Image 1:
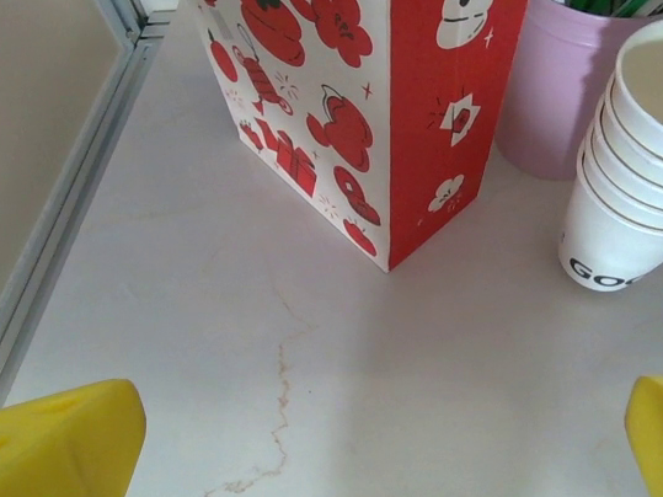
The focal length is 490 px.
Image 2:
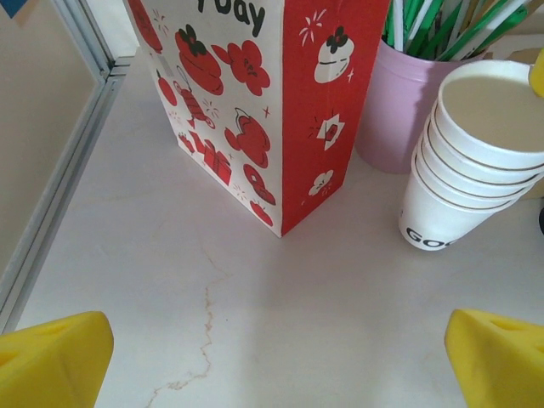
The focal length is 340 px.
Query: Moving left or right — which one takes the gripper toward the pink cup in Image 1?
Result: right
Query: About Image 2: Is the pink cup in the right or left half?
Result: right
